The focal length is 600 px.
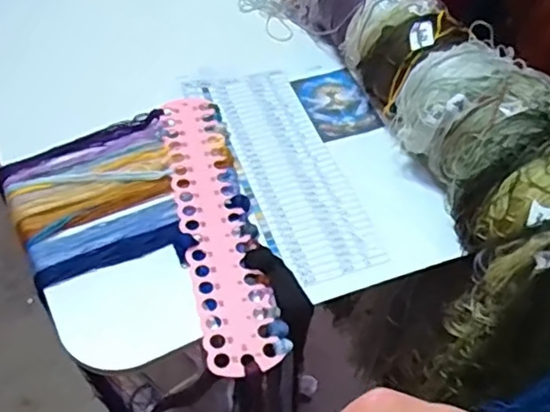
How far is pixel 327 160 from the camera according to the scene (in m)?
0.582

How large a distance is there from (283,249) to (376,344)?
325 mm

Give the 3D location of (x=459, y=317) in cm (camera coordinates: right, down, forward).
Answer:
(17.1, 10.4, 55.9)

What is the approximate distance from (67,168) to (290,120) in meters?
0.219

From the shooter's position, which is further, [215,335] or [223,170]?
[223,170]

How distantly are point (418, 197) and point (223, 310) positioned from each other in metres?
0.213

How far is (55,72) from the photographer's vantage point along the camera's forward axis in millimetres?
908

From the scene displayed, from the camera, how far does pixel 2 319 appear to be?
4.634ft

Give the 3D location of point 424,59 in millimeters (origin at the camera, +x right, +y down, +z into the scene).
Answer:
(133, -130, 537)

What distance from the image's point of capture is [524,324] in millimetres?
473

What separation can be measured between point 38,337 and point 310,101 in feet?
3.426

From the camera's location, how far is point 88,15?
0.888m

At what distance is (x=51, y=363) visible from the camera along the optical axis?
1.404 meters

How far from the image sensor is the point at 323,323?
96.8 centimetres

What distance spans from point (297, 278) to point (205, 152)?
0.153 m

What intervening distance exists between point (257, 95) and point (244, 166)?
9.9 centimetres

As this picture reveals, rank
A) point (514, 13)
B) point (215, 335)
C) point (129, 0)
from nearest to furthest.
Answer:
point (215, 335)
point (514, 13)
point (129, 0)

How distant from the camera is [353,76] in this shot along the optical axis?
2.128 ft

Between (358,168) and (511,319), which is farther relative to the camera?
(358,168)

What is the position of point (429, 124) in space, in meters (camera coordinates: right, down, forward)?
(0.133, -0.070, 0.519)

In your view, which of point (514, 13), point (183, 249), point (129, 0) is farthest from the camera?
point (129, 0)

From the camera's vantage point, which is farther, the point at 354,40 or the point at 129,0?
the point at 129,0

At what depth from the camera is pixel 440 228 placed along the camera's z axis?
0.532m
